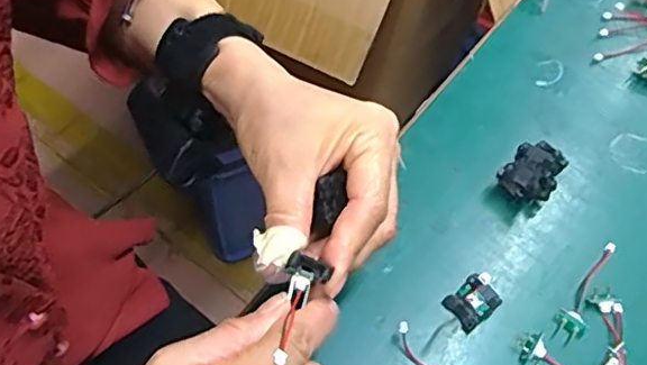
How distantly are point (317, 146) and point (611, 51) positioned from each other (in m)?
0.25

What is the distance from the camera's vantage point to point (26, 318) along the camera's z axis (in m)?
0.29

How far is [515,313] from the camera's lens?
33.6 centimetres

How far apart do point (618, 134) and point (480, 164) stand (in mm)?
92

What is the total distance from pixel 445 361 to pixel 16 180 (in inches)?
8.64

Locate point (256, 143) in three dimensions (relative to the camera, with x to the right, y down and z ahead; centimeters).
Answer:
(-3.1, -1.8, 29.7)

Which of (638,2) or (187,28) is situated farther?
(638,2)

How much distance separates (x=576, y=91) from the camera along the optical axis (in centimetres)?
41.6

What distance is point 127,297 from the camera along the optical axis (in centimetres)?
47.7

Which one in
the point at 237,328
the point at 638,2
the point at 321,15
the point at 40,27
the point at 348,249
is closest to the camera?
the point at 237,328

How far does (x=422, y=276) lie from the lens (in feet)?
1.12

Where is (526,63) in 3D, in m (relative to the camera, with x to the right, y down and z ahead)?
(0.135, -0.080, 0.427)

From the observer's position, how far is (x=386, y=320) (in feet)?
1.08

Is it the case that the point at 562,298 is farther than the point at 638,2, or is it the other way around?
the point at 638,2

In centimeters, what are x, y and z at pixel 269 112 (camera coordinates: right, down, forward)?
(-2.6, -3.3, 29.9)

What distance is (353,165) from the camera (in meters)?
0.28

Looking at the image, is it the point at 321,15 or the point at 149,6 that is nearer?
the point at 149,6

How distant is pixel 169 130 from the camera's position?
1.179ft

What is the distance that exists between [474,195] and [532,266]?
52 millimetres

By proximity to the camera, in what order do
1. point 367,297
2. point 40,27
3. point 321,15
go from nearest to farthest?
point 367,297, point 40,27, point 321,15

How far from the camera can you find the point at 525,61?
428 mm

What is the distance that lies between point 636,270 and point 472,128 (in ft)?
0.40

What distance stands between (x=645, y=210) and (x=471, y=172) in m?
0.10
